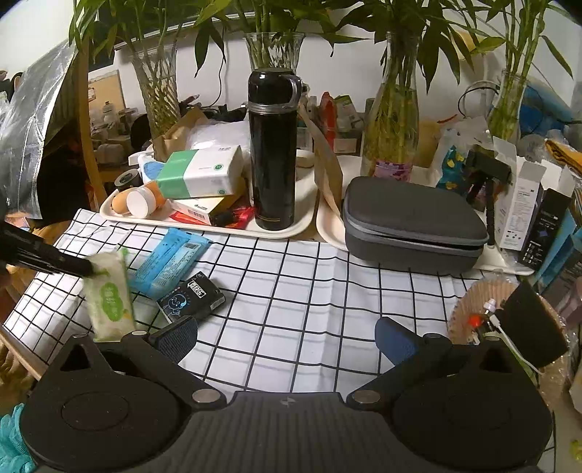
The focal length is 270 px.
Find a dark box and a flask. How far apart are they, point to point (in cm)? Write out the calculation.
Dark box: pixel (193, 297), depth ≈ 31.3 cm
Flask: pixel (273, 153), depth ≈ 34.3 cm
Offset across the image ≈ 20.7 cm
Depth offset = 34.3 − 31.3 = 3.0 cm
Total distance = √(offset across the image² + depth offset²) = √(20.7² + 3.0²) = 20.9 cm
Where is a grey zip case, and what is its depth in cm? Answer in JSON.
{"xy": [415, 222], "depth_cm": 32.2}
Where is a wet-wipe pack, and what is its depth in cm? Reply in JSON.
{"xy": [109, 295], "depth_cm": 25.7}
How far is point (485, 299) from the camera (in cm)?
30.6
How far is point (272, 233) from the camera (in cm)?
42.7
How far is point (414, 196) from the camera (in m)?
0.369
